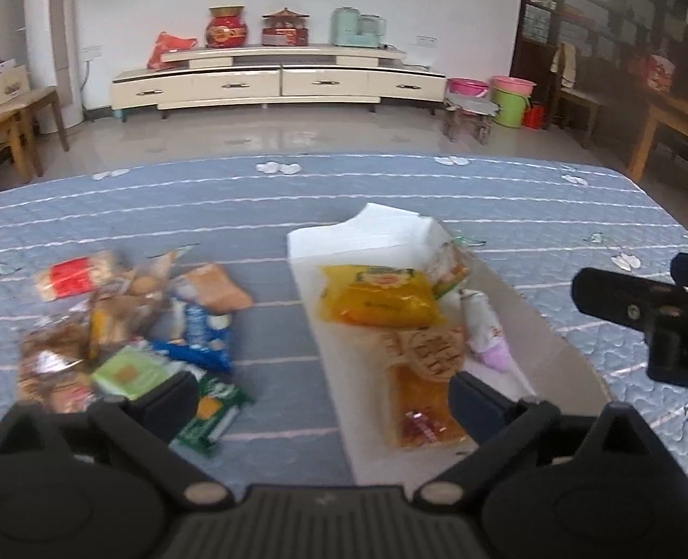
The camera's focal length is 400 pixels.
Compared to the point seen at (437, 349), how much farther from the lens is the yellow packet seen at (378, 298) in cm? A rough figure will do. Say it as you would aloud. Answer: four centimetres
Estimate, in the real 3D scene, the distance from the white box seen at (531, 319) to the point seen at (437, 349). Answer in cm. A rough figure will do. Say it as you would aloud. Answer: nine centimetres
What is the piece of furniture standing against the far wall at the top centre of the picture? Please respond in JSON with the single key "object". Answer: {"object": "low cream-coloured cabinet with drawers"}
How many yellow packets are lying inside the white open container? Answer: One yellow packet
Which is closer to the camera if you compare the green packet seen at (215, 408) and the white box seen at (531, 319)? Answer: the green packet
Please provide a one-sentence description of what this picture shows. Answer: A black gripper is positioned over a blue quilted surface that holds a group of packaged items on the left and a white open container with more packages on the right, with a low cabinet against the wall in the background.
Find the depth of the blue packet seen at (201, 335). Answer in cm. A rough figure will do. Say it as you would aloud. Answer: twenty-seven centimetres
